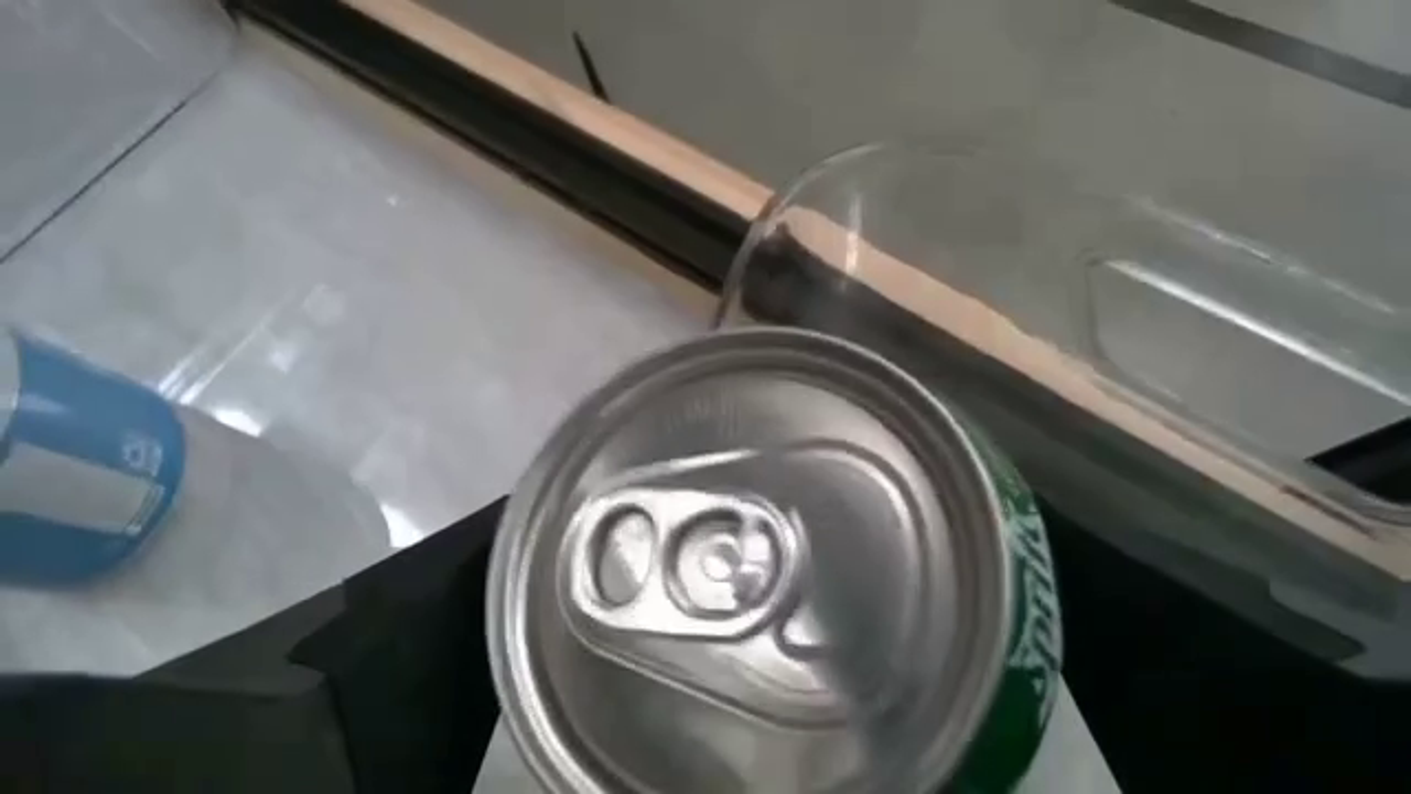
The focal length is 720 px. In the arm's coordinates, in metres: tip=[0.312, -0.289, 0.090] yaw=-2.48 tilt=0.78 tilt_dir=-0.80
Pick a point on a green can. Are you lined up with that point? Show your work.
Green can: at (750, 585)
Going straight down, the gripper lands at: (787, 518)
Offset right in the picture: about -0.004 m
Offset up in the picture: about -0.016 m
Picture right, in the arm's axes = (cos(yaw), sin(yaw)) = (cos(-2.48), sin(-2.48)) = (-0.789, -0.614)
Picture up, in the arm's axes = (-sin(yaw), cos(yaw)) = (0.614, -0.789)
Move = offset right * picture right + offset up * picture up = -0.004 * (-0.789, -0.614) + (-0.016) * (0.614, -0.789) = (-0.007, 0.015) m
New position = tip + move = (0.312, -0.289) + (-0.007, 0.015) = (0.305, -0.274) m
Distance to move = sqrt((-0.007)^2 + 0.015^2) = 0.017 m
Lined up (within 0.02 m)? 0.017 < 0.02, so yes
